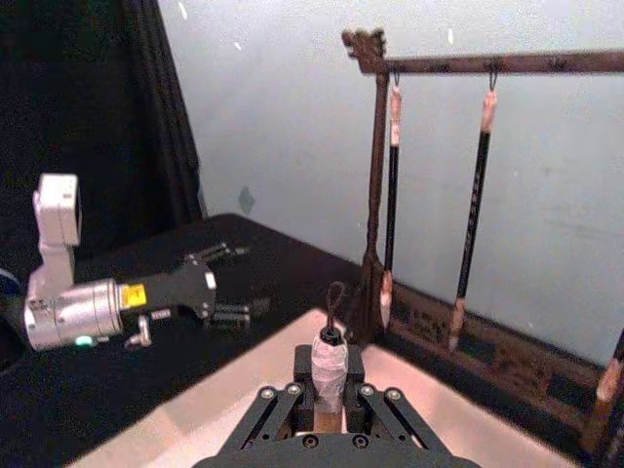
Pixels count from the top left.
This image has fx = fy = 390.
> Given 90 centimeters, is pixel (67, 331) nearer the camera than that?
yes
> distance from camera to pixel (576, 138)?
approx. 39.6 centimeters
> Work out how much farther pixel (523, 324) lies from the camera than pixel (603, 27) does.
approx. 16.1 centimeters
